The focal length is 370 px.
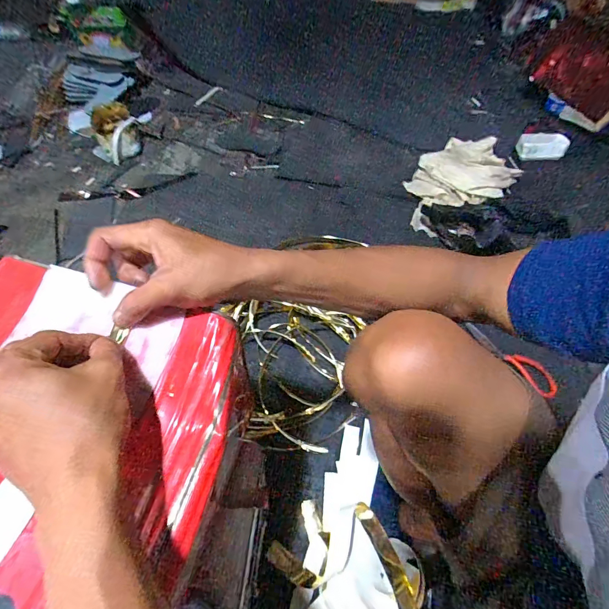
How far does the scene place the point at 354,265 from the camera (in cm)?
34.8

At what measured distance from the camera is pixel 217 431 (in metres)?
0.277

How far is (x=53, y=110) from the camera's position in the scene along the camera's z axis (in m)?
1.302

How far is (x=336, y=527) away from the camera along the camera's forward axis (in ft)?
2.029

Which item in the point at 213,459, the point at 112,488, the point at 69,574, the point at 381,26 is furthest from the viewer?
the point at 381,26

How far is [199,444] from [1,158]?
147.2 cm

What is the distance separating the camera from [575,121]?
1.136 metres

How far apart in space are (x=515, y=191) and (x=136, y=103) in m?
1.424

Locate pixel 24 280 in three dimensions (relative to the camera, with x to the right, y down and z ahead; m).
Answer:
(-0.249, -0.021, 0.325)

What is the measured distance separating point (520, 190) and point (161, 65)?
131.6cm

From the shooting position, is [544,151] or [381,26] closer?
[381,26]

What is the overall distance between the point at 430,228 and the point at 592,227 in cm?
39.9

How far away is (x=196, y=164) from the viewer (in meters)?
1.192

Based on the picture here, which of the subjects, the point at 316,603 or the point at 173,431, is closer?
the point at 173,431

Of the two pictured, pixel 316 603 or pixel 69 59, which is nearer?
pixel 316 603

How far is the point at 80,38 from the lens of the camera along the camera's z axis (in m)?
1.345

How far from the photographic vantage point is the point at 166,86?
4.749 ft

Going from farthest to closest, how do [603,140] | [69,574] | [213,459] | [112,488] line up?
[603,140] → [213,459] → [112,488] → [69,574]

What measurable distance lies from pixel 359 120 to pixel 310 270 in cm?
76.8

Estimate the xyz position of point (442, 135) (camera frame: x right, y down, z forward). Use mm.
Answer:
(387, -474, 1030)

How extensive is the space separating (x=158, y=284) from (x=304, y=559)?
1.828ft

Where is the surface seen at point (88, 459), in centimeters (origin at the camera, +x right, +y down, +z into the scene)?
(-11.9, 8.5, 20.1)

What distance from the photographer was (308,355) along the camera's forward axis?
0.789 metres
